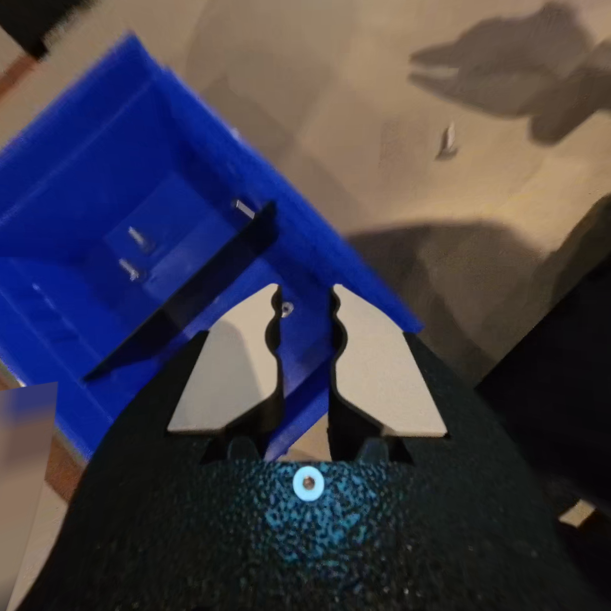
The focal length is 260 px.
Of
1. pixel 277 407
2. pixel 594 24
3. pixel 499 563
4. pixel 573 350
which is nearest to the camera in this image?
pixel 499 563

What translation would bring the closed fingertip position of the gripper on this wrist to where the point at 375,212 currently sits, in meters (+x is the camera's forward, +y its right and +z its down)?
(0.123, 0.073, -0.088)

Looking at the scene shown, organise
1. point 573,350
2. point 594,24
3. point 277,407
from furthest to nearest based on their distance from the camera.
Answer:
point 594,24 > point 573,350 > point 277,407

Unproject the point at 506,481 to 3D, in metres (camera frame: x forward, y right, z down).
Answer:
(0.054, 0.042, 0.037)

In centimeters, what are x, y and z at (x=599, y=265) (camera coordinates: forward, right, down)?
(25.5, 29.3, -4.0)

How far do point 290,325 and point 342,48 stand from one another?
30.1 cm

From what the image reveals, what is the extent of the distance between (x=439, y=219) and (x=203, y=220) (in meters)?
0.246

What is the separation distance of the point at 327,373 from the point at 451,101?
0.308m

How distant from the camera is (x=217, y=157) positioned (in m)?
0.224

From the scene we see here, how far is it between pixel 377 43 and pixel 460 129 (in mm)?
128

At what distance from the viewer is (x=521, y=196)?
262 mm

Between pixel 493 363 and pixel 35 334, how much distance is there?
1.307 ft

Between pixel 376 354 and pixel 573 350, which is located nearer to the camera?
pixel 376 354

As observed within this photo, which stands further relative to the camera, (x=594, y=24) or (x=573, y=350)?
(x=594, y=24)

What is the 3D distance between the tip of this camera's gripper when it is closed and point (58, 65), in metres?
0.401

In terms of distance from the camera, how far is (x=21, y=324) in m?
0.189

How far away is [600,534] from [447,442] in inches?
23.94

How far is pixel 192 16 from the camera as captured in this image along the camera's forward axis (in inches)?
11.06

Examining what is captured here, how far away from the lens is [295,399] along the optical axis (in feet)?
0.822

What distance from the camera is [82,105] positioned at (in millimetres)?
181

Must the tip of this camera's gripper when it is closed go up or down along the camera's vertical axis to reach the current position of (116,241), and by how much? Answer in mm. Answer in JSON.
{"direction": "up", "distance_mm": 59}

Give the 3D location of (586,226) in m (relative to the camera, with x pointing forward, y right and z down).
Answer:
(0.258, 0.283, -0.079)

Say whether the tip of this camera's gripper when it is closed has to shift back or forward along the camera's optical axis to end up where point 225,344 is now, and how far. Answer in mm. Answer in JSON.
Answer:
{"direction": "back", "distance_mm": 56}

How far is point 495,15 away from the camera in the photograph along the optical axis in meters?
0.269

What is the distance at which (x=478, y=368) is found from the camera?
0.847 ft

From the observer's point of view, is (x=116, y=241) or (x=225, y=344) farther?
(x=116, y=241)

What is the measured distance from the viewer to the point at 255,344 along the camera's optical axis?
0.291ft
